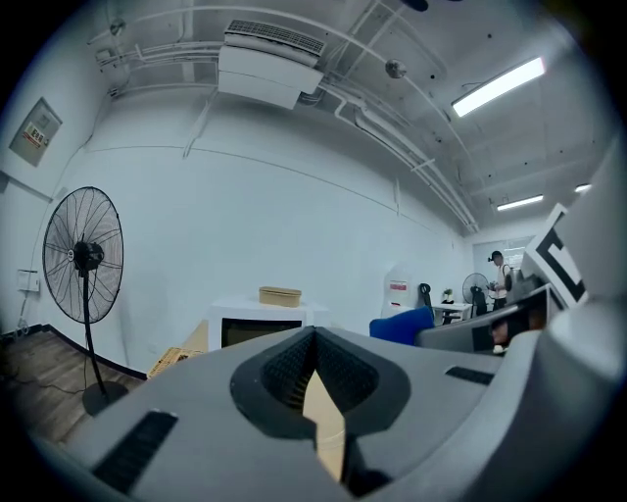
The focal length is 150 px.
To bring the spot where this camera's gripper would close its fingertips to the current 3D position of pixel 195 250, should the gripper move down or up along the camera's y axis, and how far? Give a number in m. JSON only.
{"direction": "up", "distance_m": 0.068}

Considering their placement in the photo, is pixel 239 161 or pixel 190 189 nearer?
pixel 190 189

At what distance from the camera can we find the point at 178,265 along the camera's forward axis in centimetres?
91.9

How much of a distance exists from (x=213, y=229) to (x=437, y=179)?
319.4 centimetres

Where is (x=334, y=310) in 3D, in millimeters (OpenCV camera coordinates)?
(211, 569, 1387)

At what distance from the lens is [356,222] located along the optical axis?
164.1 cm

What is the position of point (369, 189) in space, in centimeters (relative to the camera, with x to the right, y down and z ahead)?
(76.4, -84.2, 183.1)

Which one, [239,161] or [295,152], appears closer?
[239,161]

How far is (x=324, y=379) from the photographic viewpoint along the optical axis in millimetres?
86

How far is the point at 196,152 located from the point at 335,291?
1941 millimetres

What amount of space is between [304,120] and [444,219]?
3620 millimetres

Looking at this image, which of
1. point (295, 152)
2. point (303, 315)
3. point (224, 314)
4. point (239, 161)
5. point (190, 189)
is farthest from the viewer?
point (295, 152)

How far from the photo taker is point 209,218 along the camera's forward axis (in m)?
1.056

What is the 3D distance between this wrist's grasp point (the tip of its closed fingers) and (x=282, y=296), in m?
0.459

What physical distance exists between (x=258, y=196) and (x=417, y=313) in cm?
138.9

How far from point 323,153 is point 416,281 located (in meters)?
2.260

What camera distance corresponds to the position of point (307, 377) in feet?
0.293

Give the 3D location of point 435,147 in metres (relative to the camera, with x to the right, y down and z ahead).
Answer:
(2.382, -2.041, 2.025)

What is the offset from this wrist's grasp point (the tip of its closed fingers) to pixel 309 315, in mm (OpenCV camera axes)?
(-22, 179, 411)

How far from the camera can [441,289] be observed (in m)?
2.354

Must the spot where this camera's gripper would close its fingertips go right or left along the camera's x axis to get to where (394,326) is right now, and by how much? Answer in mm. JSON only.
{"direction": "right", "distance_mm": 77}

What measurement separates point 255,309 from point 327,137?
7.107 feet

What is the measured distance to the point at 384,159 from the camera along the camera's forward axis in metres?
2.120

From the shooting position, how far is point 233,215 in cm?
114.1

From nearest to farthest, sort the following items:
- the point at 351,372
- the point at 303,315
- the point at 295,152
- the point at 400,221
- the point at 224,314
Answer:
1. the point at 351,372
2. the point at 224,314
3. the point at 303,315
4. the point at 295,152
5. the point at 400,221

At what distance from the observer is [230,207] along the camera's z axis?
3.733 ft

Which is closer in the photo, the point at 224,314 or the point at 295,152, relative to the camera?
the point at 224,314
